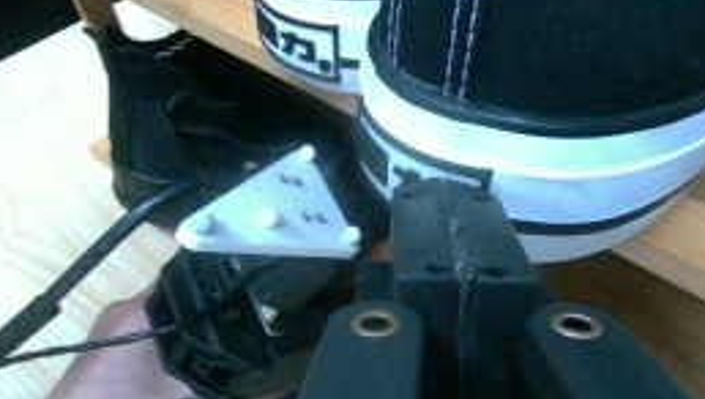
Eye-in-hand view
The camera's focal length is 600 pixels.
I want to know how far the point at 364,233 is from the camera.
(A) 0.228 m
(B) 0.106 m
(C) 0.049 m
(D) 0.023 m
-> A
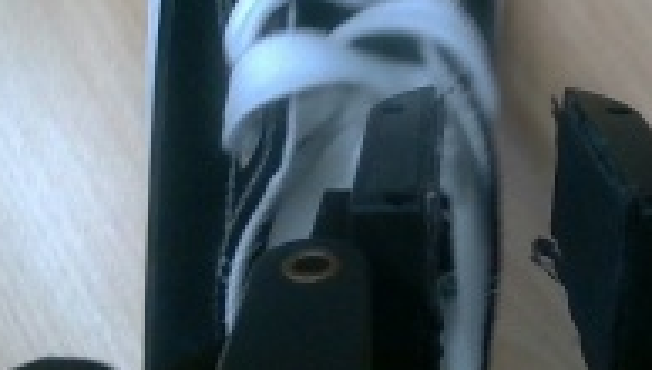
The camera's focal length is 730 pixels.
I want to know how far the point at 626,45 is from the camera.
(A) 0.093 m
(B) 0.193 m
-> B
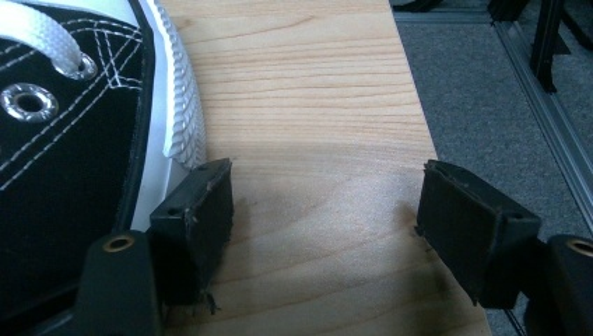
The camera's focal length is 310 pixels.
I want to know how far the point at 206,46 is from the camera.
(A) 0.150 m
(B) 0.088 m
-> A
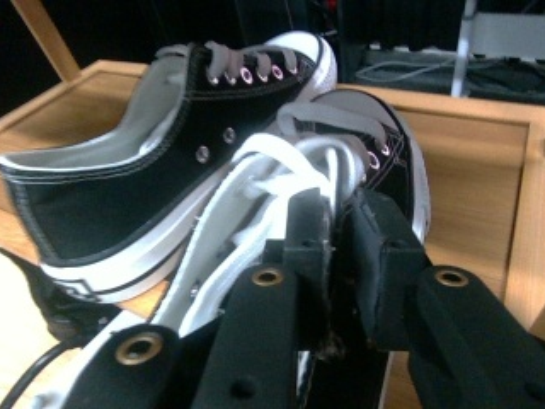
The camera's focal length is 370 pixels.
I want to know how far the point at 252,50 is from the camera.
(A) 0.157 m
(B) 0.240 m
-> B
